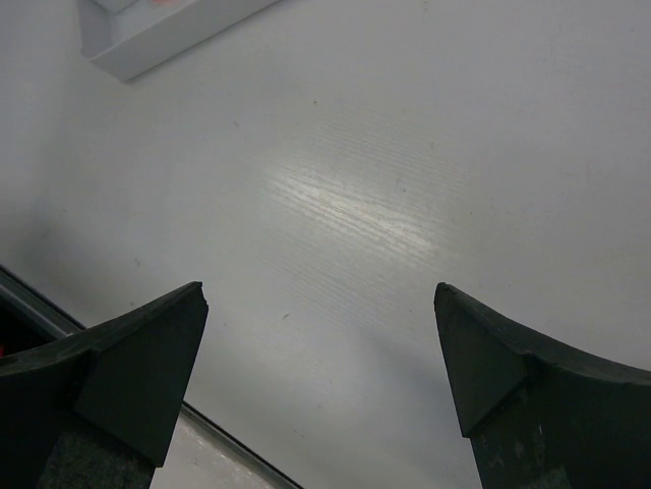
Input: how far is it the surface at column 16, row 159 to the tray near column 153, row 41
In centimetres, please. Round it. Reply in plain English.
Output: roughly 23 centimeters
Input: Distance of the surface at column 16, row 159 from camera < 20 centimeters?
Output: No.
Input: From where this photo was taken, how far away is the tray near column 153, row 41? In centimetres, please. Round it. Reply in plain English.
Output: Roughly 37 centimeters.
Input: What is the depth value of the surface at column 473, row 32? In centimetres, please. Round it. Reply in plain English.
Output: It's 30 centimeters away.
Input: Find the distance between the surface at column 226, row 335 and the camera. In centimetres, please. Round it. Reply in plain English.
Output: That's 33 centimeters.
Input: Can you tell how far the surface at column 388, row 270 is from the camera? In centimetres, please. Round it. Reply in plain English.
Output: I'd say 30 centimeters.
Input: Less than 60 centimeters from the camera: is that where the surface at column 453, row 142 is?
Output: Yes.
